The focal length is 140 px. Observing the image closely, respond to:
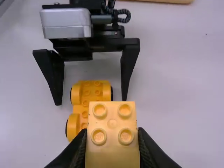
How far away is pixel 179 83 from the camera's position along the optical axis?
0.235m

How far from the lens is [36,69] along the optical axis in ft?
0.806

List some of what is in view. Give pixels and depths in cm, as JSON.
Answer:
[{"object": "studded yellow block", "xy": [112, 140], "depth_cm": 8.2}]

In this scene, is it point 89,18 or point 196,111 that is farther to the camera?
point 196,111

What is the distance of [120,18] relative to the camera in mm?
182

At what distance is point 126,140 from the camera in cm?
8.3

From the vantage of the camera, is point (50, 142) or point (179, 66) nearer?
point (50, 142)

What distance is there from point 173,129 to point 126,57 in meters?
0.121

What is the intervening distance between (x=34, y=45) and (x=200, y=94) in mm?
321

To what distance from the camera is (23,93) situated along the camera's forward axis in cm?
22.0

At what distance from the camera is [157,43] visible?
28.5 centimetres

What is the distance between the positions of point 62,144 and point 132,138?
136 millimetres

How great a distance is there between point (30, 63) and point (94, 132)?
0.232 m

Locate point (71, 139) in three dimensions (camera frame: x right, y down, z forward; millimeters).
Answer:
(-49, 65, 164)

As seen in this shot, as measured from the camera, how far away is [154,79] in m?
0.237

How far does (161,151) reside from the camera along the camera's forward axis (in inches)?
2.44

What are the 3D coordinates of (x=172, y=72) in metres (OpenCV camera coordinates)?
(0.109, -0.024, 0.247)

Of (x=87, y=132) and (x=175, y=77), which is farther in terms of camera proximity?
(x=175, y=77)
